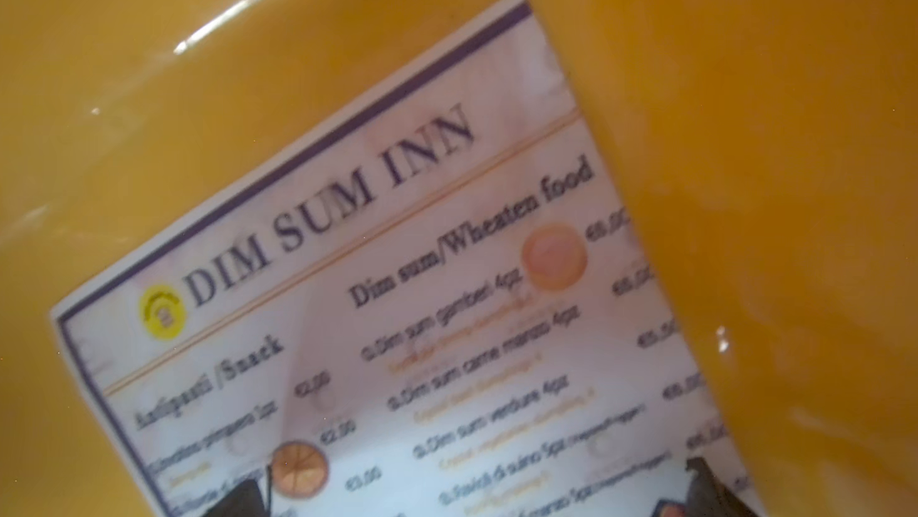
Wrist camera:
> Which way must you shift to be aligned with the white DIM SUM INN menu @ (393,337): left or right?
left
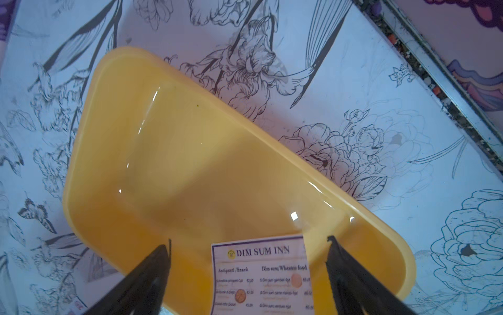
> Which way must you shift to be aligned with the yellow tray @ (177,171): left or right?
left
